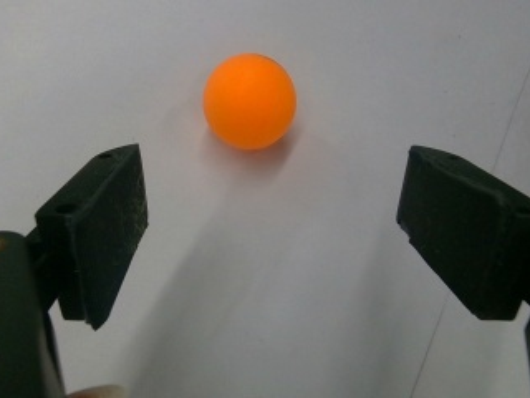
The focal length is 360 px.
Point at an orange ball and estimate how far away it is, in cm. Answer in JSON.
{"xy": [249, 93], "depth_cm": 13.7}
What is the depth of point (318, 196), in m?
0.163
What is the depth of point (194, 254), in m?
0.147
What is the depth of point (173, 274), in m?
0.143
